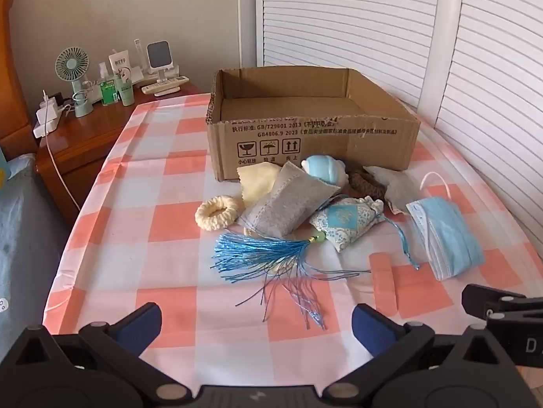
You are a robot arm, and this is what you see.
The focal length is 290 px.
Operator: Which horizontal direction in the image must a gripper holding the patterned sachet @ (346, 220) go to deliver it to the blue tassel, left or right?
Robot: Left.
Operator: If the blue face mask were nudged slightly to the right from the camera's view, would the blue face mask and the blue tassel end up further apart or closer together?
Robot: Further apart.
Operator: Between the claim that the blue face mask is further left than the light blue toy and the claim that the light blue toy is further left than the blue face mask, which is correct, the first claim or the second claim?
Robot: The second claim.
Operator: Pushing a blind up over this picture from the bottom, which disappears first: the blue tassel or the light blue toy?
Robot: The blue tassel.
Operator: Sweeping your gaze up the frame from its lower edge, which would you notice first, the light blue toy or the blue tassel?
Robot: The blue tassel.
